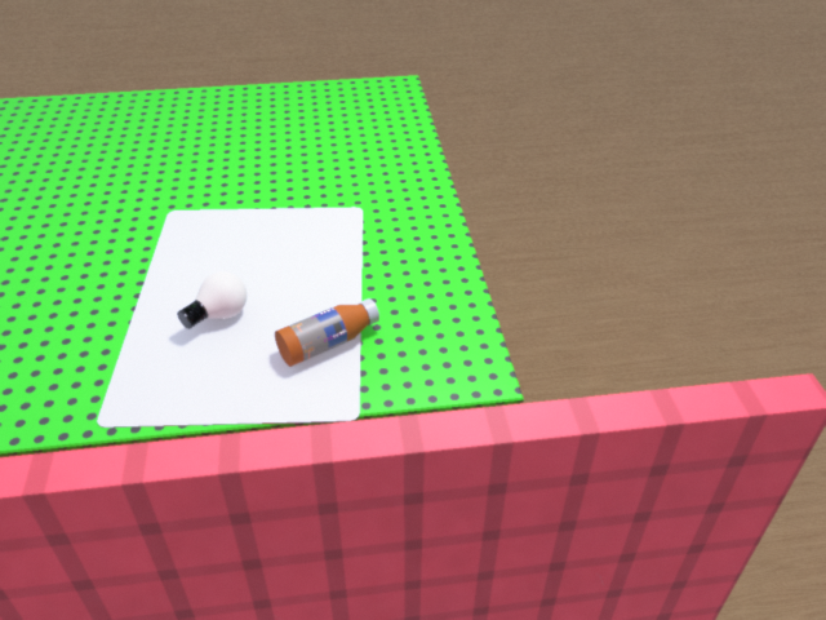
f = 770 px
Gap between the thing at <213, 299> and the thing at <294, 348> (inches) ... 2.7
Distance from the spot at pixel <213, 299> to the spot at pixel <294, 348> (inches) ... 5.0
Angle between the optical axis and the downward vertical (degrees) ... 48
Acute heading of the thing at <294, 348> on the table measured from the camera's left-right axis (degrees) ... 33
